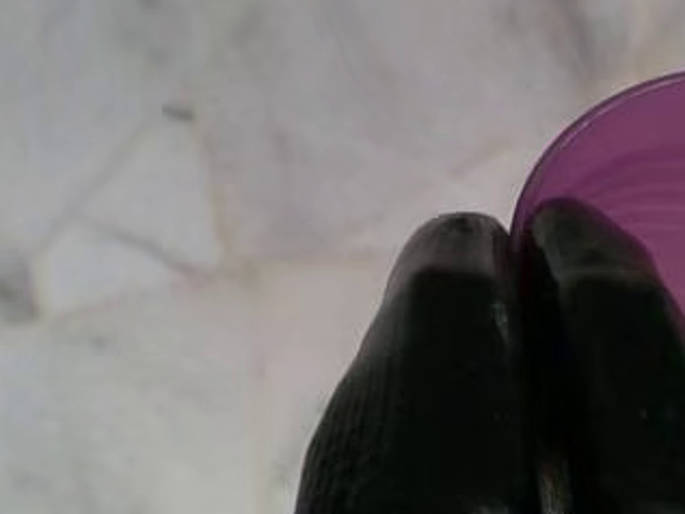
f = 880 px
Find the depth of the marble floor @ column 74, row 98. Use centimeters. 86.5 centimeters
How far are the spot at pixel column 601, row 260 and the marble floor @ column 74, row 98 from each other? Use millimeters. 853 millimeters
